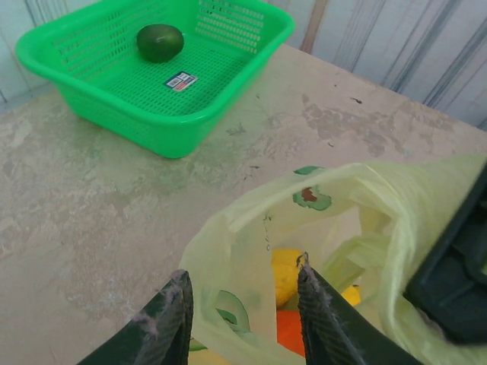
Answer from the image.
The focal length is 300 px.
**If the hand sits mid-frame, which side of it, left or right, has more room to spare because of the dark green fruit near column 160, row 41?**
Right.

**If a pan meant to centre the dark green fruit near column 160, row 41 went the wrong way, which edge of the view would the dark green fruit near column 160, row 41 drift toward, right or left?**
Left.

